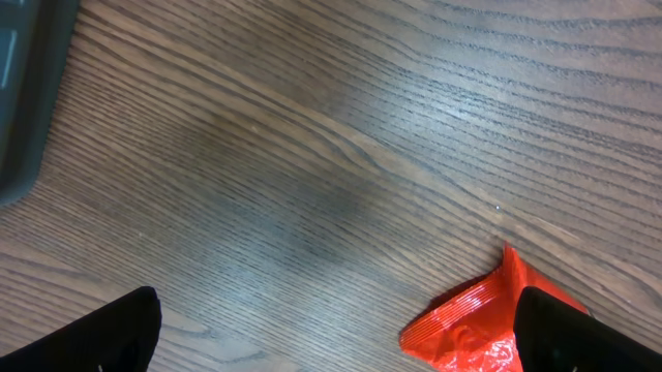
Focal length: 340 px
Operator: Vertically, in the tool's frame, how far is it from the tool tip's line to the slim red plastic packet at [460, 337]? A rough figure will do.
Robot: 11 centimeters down
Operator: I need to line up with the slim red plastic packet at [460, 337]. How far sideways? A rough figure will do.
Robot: 8 centimeters to the right
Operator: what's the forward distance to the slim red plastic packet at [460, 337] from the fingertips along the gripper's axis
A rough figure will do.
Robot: roughly 8 centimeters
